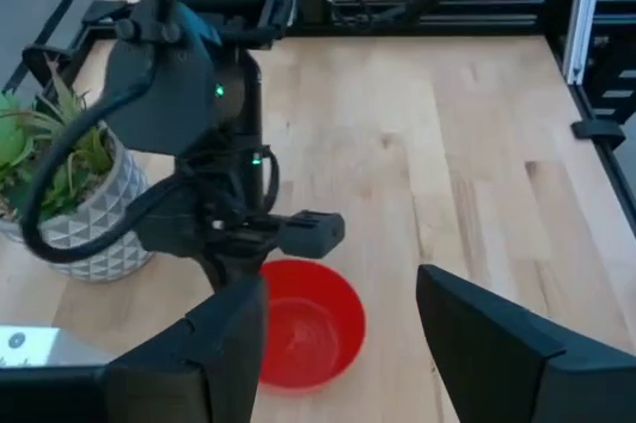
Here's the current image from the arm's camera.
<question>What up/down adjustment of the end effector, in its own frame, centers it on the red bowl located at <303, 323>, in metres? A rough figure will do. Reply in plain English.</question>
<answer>The gripper should go 0.17 metres down.</answer>
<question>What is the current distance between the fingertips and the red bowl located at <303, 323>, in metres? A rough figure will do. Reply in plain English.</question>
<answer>Close to 0.28 metres.</answer>
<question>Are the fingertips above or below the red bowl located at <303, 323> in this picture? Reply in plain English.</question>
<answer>The fingertips appear above the red bowl located at <303, 323> in the picture.</answer>
